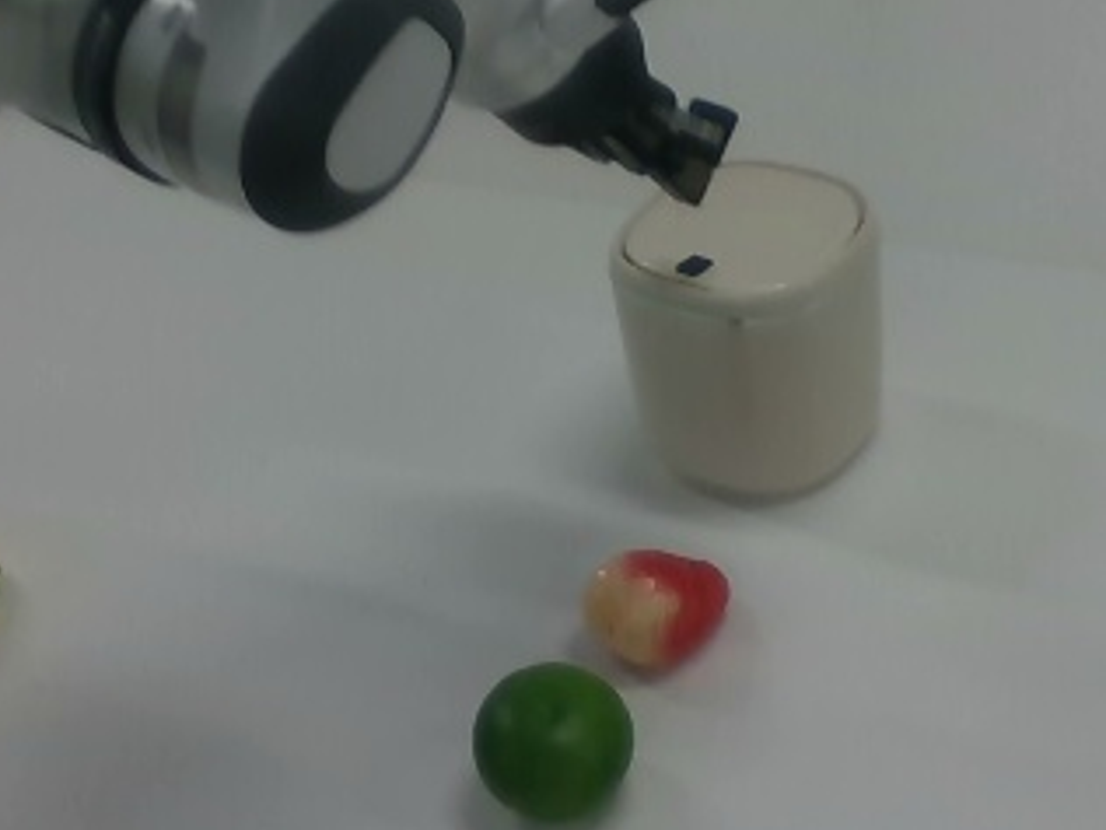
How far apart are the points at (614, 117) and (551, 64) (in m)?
0.063
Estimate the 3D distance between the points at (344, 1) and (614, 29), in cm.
17.0
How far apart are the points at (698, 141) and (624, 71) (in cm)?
5.9
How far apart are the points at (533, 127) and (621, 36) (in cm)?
5.5
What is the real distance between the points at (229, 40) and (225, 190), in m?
0.057
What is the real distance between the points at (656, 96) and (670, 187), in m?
0.098
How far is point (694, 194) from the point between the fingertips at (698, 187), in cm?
1.4
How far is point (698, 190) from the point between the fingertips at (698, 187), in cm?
2.1
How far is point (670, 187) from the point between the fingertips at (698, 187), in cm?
2.8
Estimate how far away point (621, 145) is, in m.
0.968
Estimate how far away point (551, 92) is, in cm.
90.7
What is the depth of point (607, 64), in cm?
91.5
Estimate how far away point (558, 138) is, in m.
0.937
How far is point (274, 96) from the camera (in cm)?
77.3
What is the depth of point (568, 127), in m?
0.928
